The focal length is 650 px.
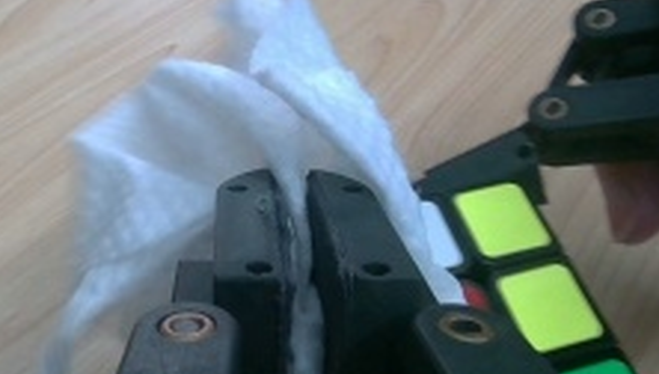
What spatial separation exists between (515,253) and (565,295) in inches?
0.43

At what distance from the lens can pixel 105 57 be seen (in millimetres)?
262

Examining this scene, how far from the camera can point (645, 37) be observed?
0.14 m

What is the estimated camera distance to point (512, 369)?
0.07 meters

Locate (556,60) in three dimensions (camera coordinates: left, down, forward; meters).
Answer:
(-0.101, -0.057, 0.313)

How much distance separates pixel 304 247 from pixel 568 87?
0.252ft

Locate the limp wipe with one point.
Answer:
[194, 146]

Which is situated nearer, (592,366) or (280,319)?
(280,319)

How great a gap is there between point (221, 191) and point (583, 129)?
8.0 centimetres

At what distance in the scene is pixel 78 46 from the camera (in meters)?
0.26

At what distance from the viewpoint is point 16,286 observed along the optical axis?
195 mm

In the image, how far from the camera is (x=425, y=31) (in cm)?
30.9

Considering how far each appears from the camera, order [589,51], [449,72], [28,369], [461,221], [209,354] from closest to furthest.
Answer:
[209,354] < [461,221] < [589,51] < [28,369] < [449,72]

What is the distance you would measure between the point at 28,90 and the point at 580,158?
0.20m

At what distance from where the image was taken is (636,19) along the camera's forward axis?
0.14m

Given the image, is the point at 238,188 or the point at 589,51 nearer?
the point at 238,188

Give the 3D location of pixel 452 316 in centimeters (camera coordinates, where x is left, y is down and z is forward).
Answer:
(-1.3, 1.4, 7.4)

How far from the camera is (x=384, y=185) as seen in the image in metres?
0.10
